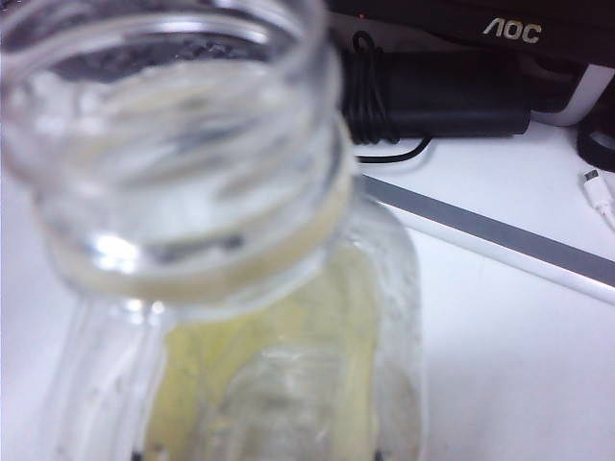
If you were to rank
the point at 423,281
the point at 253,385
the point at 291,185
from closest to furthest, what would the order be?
the point at 253,385, the point at 423,281, the point at 291,185

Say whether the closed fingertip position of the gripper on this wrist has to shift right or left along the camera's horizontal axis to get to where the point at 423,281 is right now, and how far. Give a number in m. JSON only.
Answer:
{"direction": "right", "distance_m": 0.065}

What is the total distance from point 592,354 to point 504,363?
40 mm

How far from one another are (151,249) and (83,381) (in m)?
0.073

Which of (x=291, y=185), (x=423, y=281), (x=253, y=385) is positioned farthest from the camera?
(x=291, y=185)

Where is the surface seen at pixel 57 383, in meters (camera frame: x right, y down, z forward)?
(-0.112, 0.068, 0.192)

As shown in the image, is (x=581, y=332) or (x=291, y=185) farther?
(x=291, y=185)

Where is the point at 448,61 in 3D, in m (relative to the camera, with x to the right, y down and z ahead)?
(0.089, -0.111, 0.290)

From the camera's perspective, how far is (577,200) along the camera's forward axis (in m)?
0.254

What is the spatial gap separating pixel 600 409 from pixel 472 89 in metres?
0.190

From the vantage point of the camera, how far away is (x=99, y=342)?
0.203 meters

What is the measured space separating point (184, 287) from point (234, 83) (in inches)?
6.27

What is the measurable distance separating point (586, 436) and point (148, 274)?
0.210 m

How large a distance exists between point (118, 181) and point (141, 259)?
0.208ft

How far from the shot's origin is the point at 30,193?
0.894ft

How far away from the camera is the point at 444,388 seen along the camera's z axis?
0.186 m

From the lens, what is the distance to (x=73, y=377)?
193mm

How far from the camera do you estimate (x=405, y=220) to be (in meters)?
0.246

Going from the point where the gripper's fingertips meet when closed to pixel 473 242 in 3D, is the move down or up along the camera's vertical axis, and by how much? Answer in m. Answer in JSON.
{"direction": "up", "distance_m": 0.030}

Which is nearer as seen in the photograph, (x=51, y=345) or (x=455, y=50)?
(x=51, y=345)

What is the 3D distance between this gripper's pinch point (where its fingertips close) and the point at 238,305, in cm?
11.9

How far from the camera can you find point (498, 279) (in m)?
0.222

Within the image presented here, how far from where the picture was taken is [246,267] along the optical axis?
0.230 m

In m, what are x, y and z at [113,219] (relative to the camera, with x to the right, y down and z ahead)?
(-0.115, -0.006, 0.253)

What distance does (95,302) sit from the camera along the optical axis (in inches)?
8.61

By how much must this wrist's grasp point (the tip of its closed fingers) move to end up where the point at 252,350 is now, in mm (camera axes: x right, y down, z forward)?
(-18, 17, 99)

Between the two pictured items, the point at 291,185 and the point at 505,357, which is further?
the point at 291,185
